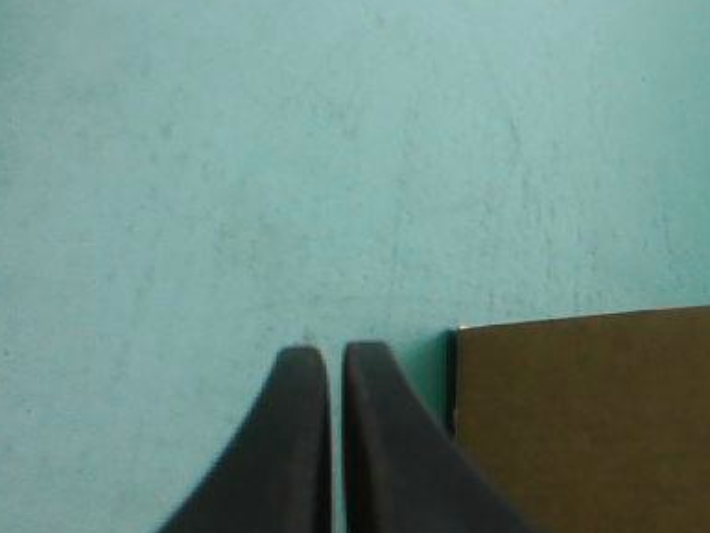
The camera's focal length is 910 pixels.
distance from camera to the spot at 225,471?
Answer: About 3.5 inches
Work out which of the spot at 229,284 and the spot at 460,37 is closer to the camera.
Answer: The spot at 229,284
Range to the spot at 679,283?
Answer: About 16.7 inches
Figure out the depth difference between the spot at 683,19 and the closer spot at 253,137
Answer: About 7.9 inches
In this picture, how far from the camera is the spot at 557,305?
Answer: About 14.5 inches
